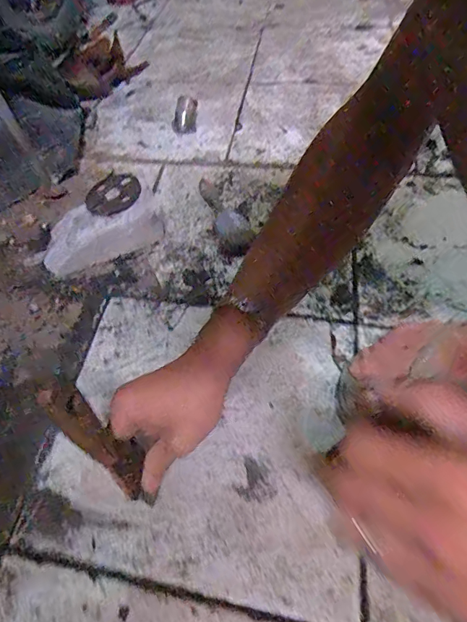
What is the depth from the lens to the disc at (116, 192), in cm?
59.5
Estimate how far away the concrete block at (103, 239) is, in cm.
60.1
